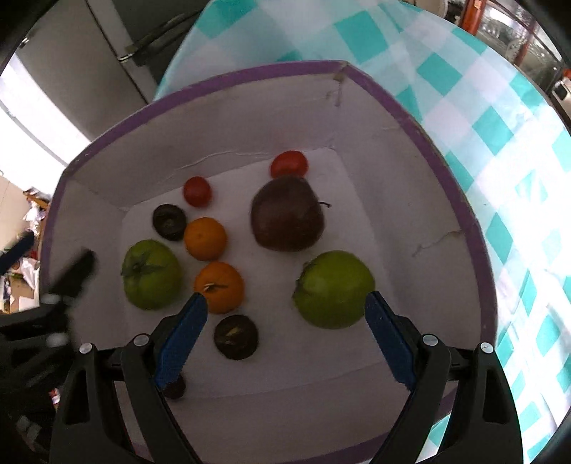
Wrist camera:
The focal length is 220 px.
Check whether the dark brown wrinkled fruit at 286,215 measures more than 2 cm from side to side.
Yes
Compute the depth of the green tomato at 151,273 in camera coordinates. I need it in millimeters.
158 mm
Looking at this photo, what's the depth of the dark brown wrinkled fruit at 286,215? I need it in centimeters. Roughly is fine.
16 cm
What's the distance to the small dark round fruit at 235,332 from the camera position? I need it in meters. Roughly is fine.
0.16 m
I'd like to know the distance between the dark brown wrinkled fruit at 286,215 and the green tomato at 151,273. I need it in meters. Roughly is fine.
0.12 m
